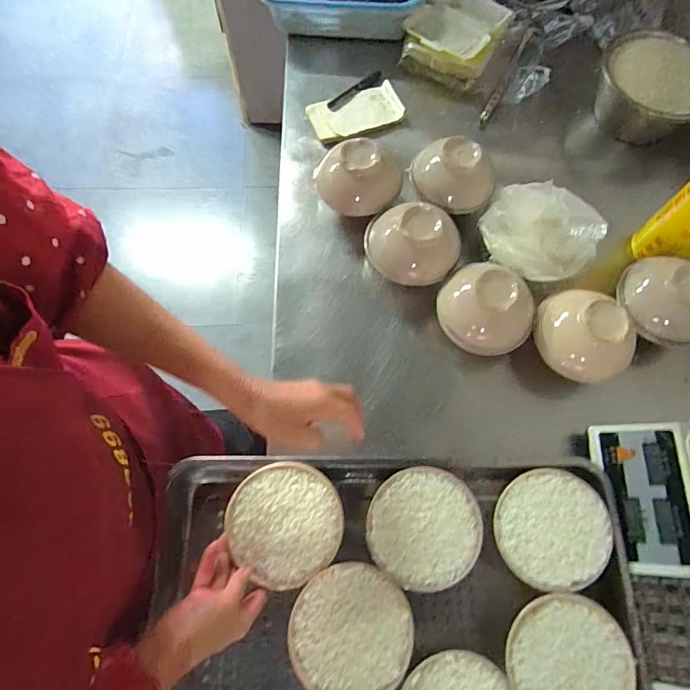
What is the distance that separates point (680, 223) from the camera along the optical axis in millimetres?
644

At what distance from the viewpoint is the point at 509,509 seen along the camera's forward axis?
1.768 feet

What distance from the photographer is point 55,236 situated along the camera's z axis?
0.990ft

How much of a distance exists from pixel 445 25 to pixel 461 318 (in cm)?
69.9

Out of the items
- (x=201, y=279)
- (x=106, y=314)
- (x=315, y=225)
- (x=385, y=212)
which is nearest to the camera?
(x=106, y=314)

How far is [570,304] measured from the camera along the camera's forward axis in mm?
620

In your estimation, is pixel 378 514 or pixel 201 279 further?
pixel 201 279

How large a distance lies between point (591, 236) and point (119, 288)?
0.631m

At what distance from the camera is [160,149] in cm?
200.1

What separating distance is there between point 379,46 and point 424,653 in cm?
114.7

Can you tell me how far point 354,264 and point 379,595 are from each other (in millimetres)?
499

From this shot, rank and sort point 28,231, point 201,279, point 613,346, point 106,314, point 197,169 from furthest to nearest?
point 197,169, point 201,279, point 613,346, point 106,314, point 28,231

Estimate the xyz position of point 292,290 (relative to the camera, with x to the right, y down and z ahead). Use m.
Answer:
(-0.089, -0.091, 0.719)

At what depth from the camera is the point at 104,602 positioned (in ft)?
1.030

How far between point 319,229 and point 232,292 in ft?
3.235

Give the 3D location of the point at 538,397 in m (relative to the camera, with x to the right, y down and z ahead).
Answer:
(0.322, 0.088, 0.693)

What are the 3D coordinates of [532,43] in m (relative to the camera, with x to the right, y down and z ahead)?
(0.403, -0.644, 0.916)

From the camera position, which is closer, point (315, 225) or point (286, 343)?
point (286, 343)

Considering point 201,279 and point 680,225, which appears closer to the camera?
point 680,225

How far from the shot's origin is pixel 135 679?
0.356 metres

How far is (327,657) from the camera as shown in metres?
0.485

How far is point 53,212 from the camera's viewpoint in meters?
0.307

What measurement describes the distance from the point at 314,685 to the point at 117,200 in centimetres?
196.3
